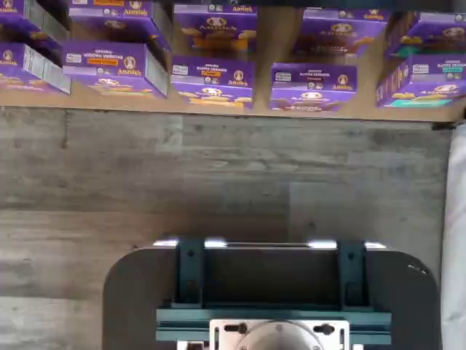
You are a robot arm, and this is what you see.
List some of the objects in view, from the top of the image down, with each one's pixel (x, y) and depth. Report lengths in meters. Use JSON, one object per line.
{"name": "purple snack box", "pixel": [144, 21], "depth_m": 0.750}
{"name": "purple snack box", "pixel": [26, 21], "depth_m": 0.764}
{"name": "purple snack box", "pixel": [213, 26], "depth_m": 0.784}
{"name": "purple snack box", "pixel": [336, 31], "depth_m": 0.768}
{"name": "purple snack box", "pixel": [416, 32], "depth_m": 0.774}
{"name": "purple snack box", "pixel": [118, 68], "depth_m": 0.728}
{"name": "purple snack box", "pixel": [22, 68], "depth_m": 0.731}
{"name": "purple snack box", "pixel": [422, 80], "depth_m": 0.718}
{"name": "purple snack box", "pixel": [202, 81], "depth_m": 0.727}
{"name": "purple snack box", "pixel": [298, 87], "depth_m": 0.725}

